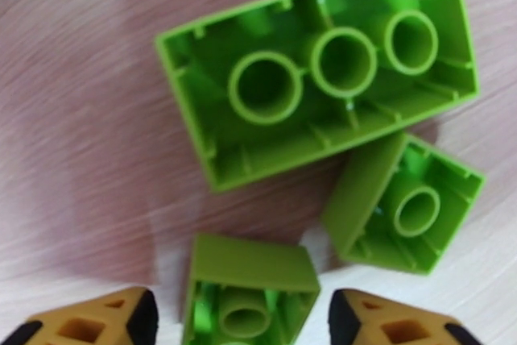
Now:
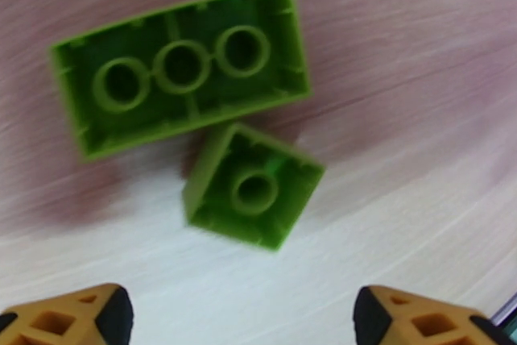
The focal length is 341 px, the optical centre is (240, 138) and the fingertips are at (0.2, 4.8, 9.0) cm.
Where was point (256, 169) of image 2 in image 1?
[421, 184]
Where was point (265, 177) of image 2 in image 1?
[429, 193]
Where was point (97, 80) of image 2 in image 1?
[232, 81]
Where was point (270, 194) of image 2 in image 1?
[432, 212]
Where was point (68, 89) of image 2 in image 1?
[184, 96]
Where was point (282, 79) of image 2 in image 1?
[433, 73]
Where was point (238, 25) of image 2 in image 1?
[404, 10]
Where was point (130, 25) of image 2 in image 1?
[276, 6]
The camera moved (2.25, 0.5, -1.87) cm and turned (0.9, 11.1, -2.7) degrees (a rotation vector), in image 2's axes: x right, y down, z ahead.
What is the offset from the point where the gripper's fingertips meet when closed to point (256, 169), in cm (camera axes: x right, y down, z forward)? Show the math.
In image 1: (421, 184)
Lens distortion: too large to triangulate
Depth by eye ≈ 9.4 cm
Right of the camera = (x - centre x) · depth / focal length = (256 - 240) · 9.4 / 341 = 0.4 cm
Down from the camera = (y - centre y) · depth / focal length = (169 - 138) · 9.4 / 341 = 0.9 cm
Offset = (right, down, depth) - fingertips = (0.4, 0.9, 9.4) - (0.2, 4.8, 9.0) = (0.2, -3.9, 0.4) cm
Between the fingers? no
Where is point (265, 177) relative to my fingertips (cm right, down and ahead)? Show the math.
In image 1: (429, 193)
Lens distortion: too large to triangulate
Depth by eye ≈ 9.7 cm
Right of the camera = (x - centre x) · depth / focal length = (265 - 240) · 9.7 / 341 = 0.7 cm
Down from the camera = (y - centre y) · depth / focal length = (177 - 138) · 9.7 / 341 = 1.1 cm
Offset = (right, down, depth) - fingertips = (0.7, 1.1, 9.7) - (0.2, 4.8, 9.0) = (0.5, -3.7, 0.7) cm
Between the fingers? no
